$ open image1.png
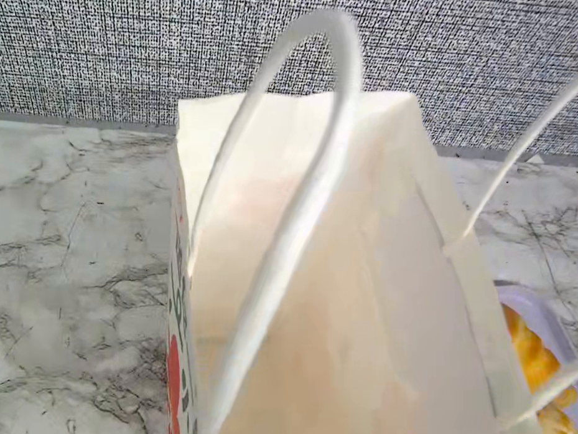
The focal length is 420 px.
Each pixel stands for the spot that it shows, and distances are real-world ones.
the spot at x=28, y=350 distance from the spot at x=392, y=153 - 13.5 in.
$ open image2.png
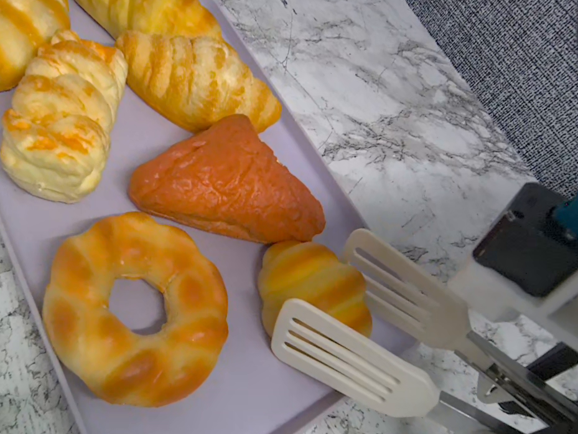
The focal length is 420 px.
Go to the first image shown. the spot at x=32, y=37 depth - 17.9 in.
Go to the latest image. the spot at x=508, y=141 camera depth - 26.3 in.
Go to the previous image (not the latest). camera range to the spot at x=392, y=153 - 8.6 in.
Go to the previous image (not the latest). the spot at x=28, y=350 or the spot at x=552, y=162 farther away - The spot at x=552, y=162.
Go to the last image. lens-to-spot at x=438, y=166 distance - 20.7 in.
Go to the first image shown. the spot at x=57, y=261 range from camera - 15.5 in.
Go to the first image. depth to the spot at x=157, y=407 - 13.6 in.
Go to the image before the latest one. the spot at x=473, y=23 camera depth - 21.4 in.
